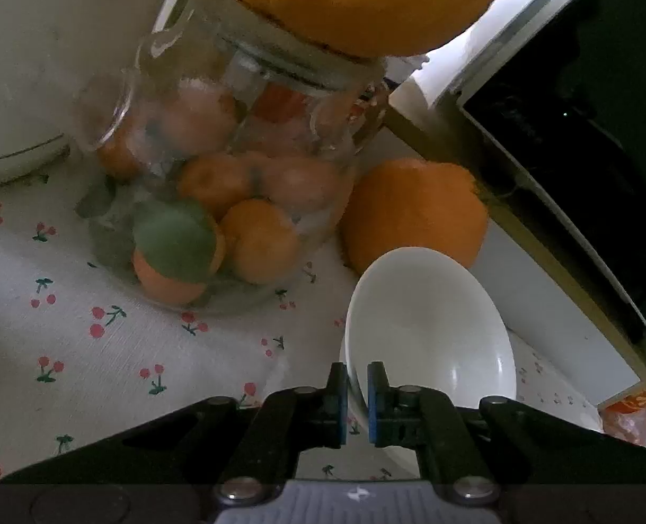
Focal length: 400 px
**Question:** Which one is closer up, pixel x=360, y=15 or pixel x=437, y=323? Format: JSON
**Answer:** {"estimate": "pixel x=360, y=15"}

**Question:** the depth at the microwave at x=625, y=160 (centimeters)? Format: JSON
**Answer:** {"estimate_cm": 21.4}

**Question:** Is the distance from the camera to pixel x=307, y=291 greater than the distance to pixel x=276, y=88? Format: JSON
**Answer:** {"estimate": true}

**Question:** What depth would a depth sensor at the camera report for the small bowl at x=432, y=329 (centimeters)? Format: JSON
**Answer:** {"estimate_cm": 20.9}

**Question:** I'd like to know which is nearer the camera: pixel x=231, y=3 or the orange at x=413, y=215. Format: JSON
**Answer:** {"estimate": "pixel x=231, y=3"}

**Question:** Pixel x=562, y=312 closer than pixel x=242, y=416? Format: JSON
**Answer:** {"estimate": false}

